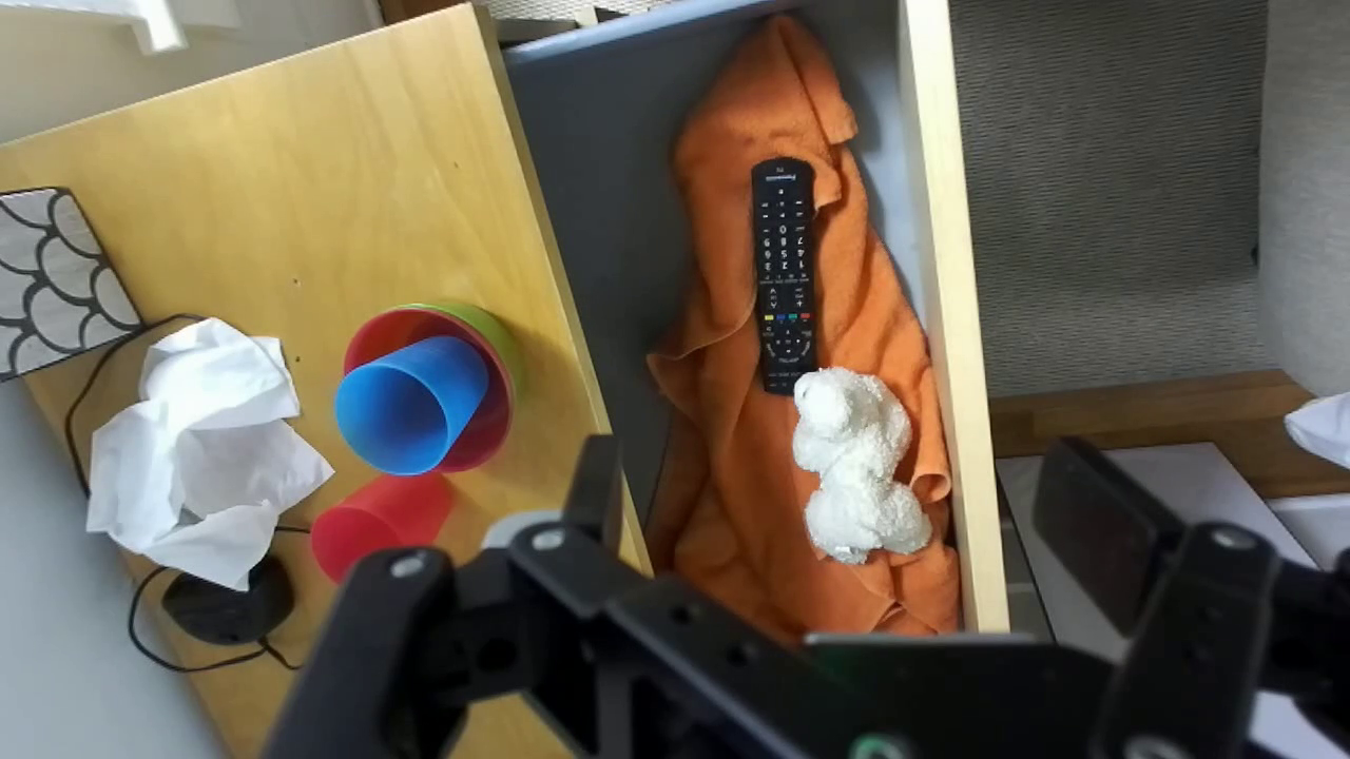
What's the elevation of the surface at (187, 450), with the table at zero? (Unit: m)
It's 0.050 m up.

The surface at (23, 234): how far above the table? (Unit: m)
Its height is 0.054 m.

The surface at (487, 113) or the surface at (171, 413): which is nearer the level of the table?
The surface at (487, 113) is lower.

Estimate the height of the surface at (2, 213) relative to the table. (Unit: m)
Its height is 0.058 m.

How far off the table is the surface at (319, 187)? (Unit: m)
Its height is 0.000 m.

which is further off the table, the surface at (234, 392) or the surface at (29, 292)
The surface at (29, 292) is higher.

